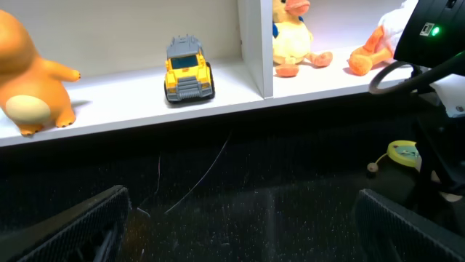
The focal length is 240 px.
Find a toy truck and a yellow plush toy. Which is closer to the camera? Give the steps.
Toy truck: pixel (189, 84), depth ≈ 28.8 cm
Yellow plush toy: pixel (293, 37), depth ≈ 34.8 cm
Depths: 28.8 < 34.8
Closer to the camera: toy truck
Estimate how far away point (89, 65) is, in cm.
44.2
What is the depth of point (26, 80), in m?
0.260
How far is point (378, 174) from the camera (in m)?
0.300
